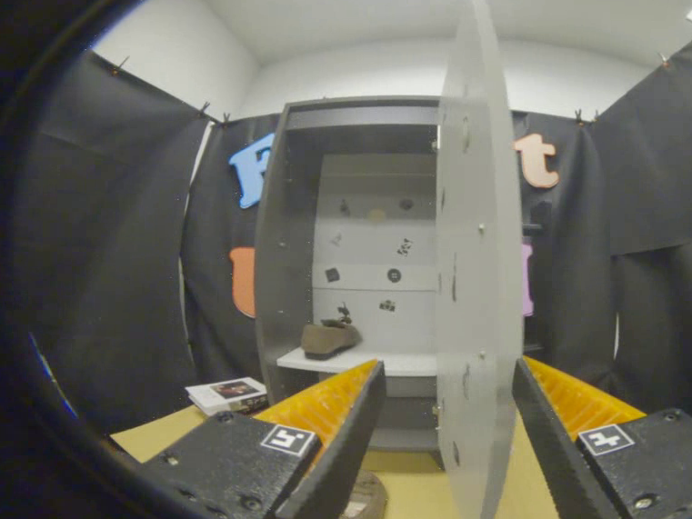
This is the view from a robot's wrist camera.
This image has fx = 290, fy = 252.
Q1. In terms of distance from the camera, does the point at (354, 221) exceed the grey shoe cabinet seen at (281, 281)? (yes/no)
A1. yes

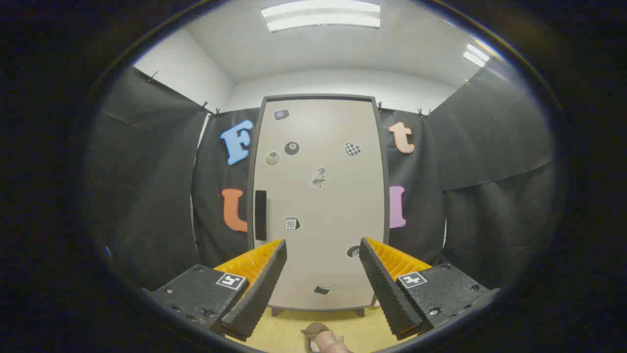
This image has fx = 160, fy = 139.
Q2. In terms of distance from the camera, does the shoe cabinet door seen at (319, 201) exceed the point at (235, 126)? (yes/no)
A2. no

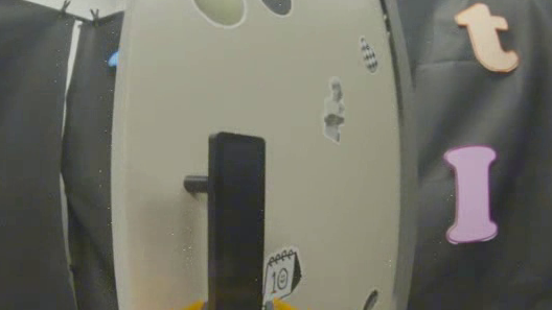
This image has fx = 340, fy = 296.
Q3. In terms of distance from the camera, does the point at (41, 195) exceed the point at (472, 247)? (yes/no)
A3. yes

